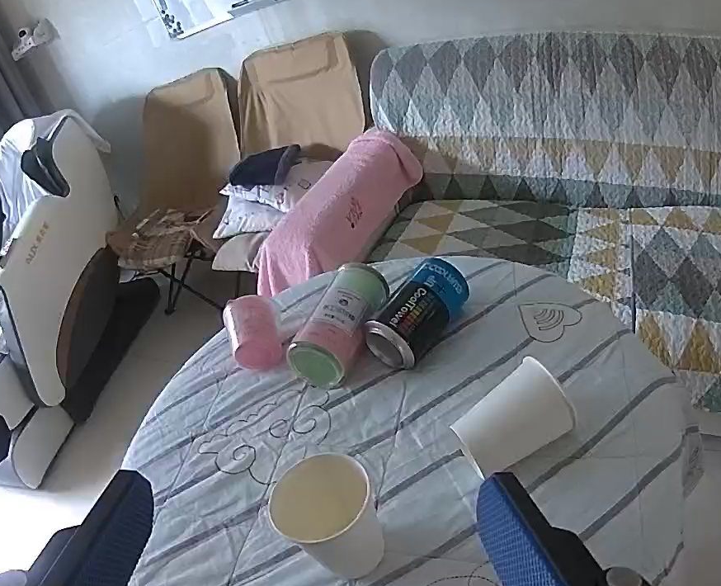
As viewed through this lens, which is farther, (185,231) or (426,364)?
(185,231)

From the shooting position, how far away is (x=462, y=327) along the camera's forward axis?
54.9 cm

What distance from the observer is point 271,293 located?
1.239 metres

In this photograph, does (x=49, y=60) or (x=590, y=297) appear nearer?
(x=590, y=297)

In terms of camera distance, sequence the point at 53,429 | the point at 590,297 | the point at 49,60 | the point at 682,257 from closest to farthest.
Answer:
the point at 590,297, the point at 682,257, the point at 53,429, the point at 49,60

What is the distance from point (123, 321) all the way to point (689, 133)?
2214 mm

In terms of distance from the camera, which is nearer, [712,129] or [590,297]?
[590,297]

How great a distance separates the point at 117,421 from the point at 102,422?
7.7 centimetres

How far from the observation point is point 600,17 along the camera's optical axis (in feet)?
4.010

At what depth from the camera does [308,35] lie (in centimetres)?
165.4

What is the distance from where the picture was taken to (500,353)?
1.652 ft

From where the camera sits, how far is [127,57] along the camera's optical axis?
1998mm

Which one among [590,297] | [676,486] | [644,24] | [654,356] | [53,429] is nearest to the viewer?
[676,486]

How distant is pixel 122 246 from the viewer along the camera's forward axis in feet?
6.418

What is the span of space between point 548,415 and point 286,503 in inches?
8.31

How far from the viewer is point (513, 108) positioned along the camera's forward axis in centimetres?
132.2

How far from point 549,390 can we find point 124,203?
268.2cm

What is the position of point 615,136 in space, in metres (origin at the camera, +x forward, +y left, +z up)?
(1.211, -0.693, 0.434)

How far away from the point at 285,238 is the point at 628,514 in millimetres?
974

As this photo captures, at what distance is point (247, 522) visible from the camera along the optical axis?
420 millimetres

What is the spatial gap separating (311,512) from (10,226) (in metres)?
2.282

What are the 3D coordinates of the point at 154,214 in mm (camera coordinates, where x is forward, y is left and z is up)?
(2126, 907, 367)

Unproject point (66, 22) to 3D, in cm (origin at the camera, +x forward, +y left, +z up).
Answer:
(196.2, 140.0, 139.9)
